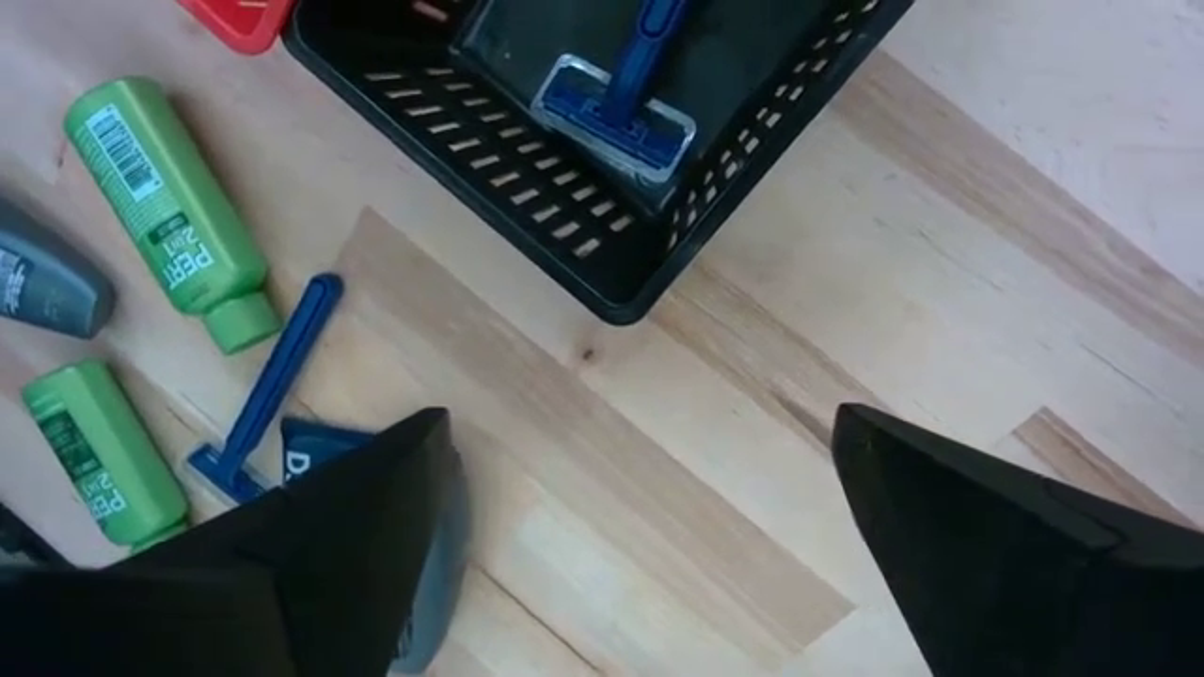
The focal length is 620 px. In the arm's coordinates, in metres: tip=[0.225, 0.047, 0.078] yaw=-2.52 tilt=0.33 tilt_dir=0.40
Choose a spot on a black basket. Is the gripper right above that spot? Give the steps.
Black basket: at (437, 64)
Going straight down, the gripper lands at: (725, 318)
Error right in the picture ≈ -0.084 m
Error up in the picture ≈ 0.074 m
Picture right, in the arm's axes = (cos(yaw), sin(yaw)) = (cos(-2.52), sin(-2.52)) = (-0.813, -0.582)
Picture up, in the arm's axes = (-sin(yaw), cos(yaw)) = (0.582, -0.813)
Move = error right × picture right + error up × picture up = -0.084 × (-0.813, -0.582) + 0.074 × (0.582, -0.813) = (0.111, -0.011) m
New position = tip + move = (0.225, 0.047) + (0.111, -0.011) = (0.336, 0.036) m
Distance to move = √(0.111² + (-0.011)²) = 0.112 m
Lined up (within 0.02 m)? 0.112 ≥ 0.02, so no
